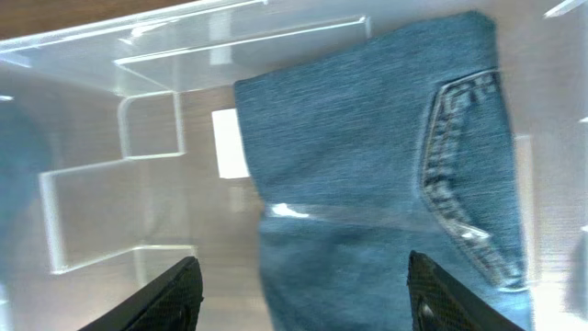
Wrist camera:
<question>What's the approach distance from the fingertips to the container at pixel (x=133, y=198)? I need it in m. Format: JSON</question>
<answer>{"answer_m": 0.219}</answer>
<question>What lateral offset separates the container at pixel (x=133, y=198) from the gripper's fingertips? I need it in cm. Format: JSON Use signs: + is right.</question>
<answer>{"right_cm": -18.2}</answer>
